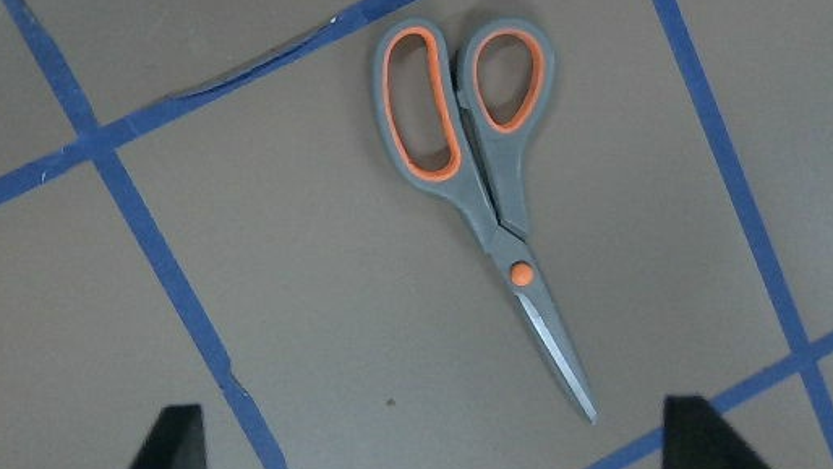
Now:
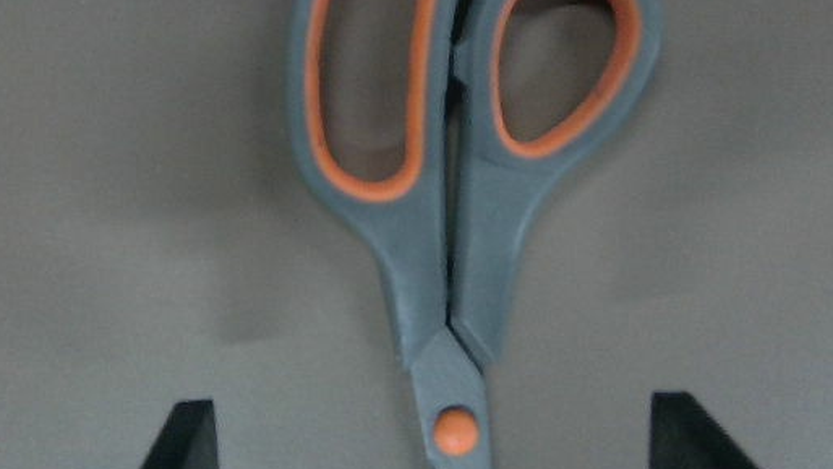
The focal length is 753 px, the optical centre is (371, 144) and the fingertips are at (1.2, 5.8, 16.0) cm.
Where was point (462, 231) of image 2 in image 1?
[491, 177]
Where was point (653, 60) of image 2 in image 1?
[553, 62]
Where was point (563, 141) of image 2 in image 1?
[524, 117]
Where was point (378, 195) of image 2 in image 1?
[444, 175]
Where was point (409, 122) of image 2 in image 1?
[447, 136]
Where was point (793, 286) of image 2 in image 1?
[665, 142]
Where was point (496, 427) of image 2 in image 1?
[541, 265]
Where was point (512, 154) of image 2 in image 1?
[502, 133]
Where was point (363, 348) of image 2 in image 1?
[462, 250]
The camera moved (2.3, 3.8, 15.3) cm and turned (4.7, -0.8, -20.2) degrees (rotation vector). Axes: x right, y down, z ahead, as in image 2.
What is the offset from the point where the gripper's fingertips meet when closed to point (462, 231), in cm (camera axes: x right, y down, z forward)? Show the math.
Match in image 1: (491, 177)
Lens distortion: small
With the camera's turn undone = (491, 177) rotated by (-4.7, 0.8, 20.2) degrees = (473, 280)
Disparity in y = 280 - 231 = 49 px
Pixels from centre = 280 - 144 = 136 px
Depth = (focal length * move down - pixels from centre * move ahead) / disparity = (753 * 3.8 - 136 * 15.3) / 49 = (2861.4 - 2080.8) / 49 = 780.6 / 49 = 15.9 cm
Right of the camera = (x - centre x) * depth / focal length = (462 - 371) * 15.9 / 753 = 1.9 cm
Down from the camera = (y - centre y) * depth / focal length = (231 - 144) * 15.9 / 753 = 1.8 cm
From the fingertips = (right, down, depth) - fingertips = (1.9, 1.8, 15.9) - (1.2, 5.8, 16.0) = (0.7, -4.0, -0.1) cm
Between the fingers? no
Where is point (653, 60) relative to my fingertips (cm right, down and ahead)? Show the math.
Match in image 1: (553, 62)
Lens distortion: small
With the camera's turn undone = (553, 62) rotated by (-4.7, 0.8, 20.2) degrees = (570, 192)
Disparity in y = 192 - 60 = 132 px
Pixels from centre = 192 - 144 = 48 px
Depth = (focal length * move down - pixels from centre * move ahead) / disparity = (753 * 3.8 - 48 * 15.3) / 132 = (2861.4 - 734.4) / 132 = 2127 / 132 = 16.1 cm
Right of the camera = (x - centre x) * depth / focal length = (653 - 371) * 16.1 / 753 = 6.0 cm
Down from the camera = (y - centre y) * depth / focal length = (60 - 144) * 16.1 / 753 = -1.8 cm
From the fingertips = (right, down, depth) - fingertips = (6.0, -1.8, 16.1) - (1.2, 5.8, 16.0) = (4.8, -7.6, 0.1) cm
Between the fingers? no
